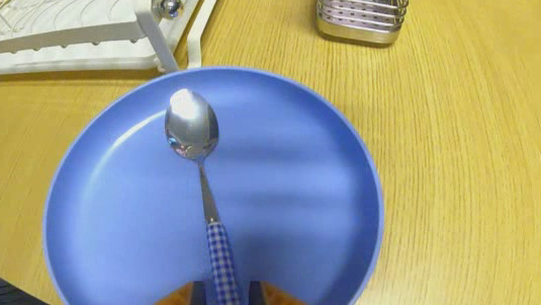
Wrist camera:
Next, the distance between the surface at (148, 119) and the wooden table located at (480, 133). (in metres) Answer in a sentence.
The vector from the surface at (148, 119) to the wooden table located at (480, 133) has a length of 0.231m.
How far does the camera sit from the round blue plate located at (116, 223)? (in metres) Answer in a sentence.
In this image, the depth of the round blue plate located at (116, 223) is roughly 0.180m.
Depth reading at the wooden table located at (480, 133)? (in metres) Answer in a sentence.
From the viewpoint of this photo, the wooden table located at (480, 133) is 0.199m away.
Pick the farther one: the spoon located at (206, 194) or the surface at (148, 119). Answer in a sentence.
Of the spoon located at (206, 194) and the surface at (148, 119), the one with the larger depth is the surface at (148, 119).
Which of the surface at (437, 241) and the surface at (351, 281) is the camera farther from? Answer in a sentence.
Depth comparison of the surface at (437, 241) and the surface at (351, 281): the farther is the surface at (437, 241).
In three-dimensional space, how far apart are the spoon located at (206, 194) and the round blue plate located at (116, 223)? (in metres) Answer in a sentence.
The spoon located at (206, 194) and the round blue plate located at (116, 223) sit about 0.061m from each other.
